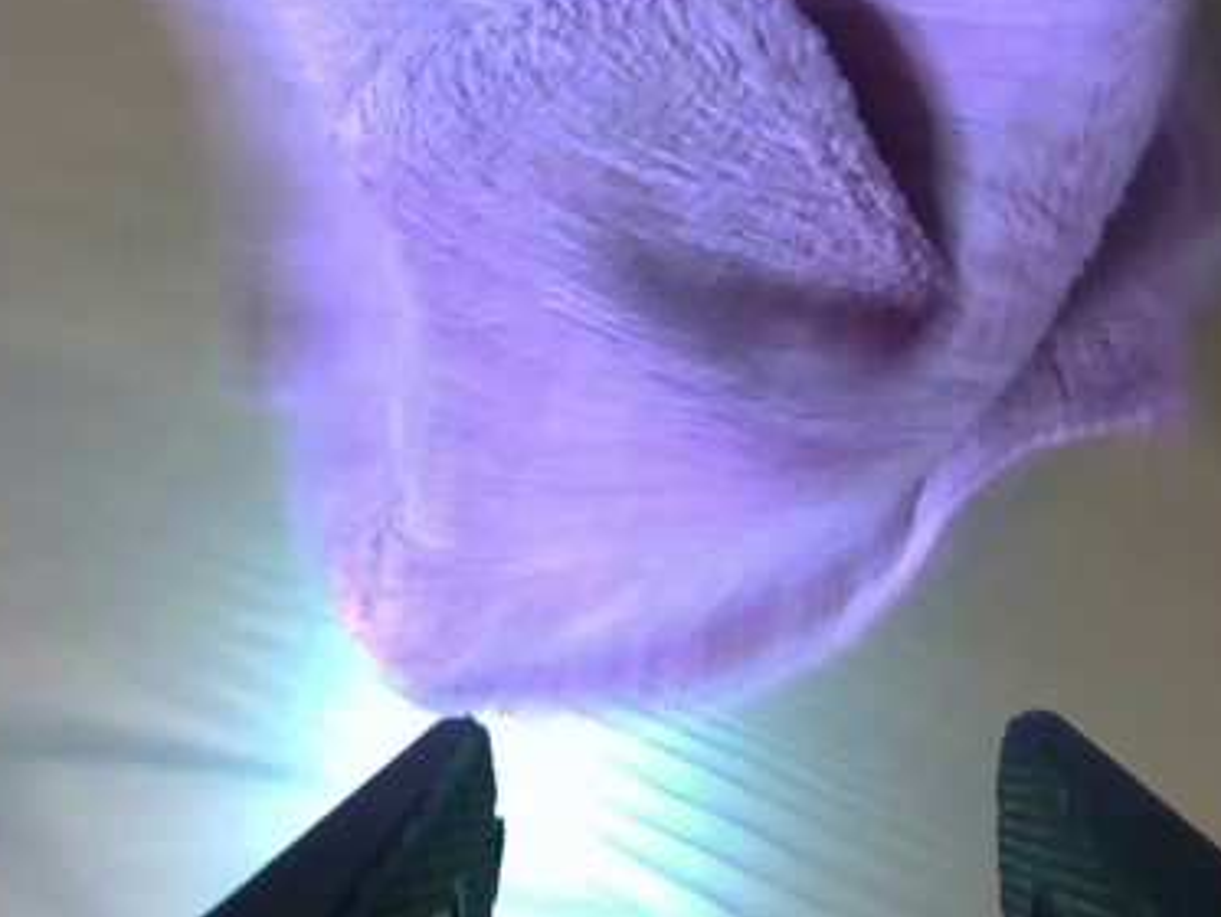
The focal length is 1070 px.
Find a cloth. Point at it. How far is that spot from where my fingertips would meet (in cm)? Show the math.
Where the fingertips would meet: at (731, 795), depth ≈ 9.5 cm
Cloth: at (718, 119), depth ≈ 21.2 cm
Ahead = object depth - fingertip depth = 21.2 - 9.5 = 11.7 cm
Right of the fingertips ≈ -0.3 cm
Down from the fingertips ≈ -9.2 cm
Total distance = √(ahead² + right² + down²) = √(11.7² + (-0.3)² + (-9.2)²) = 14.9 cm
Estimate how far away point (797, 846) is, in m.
0.232
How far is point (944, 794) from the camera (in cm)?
22.6
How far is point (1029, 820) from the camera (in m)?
0.076
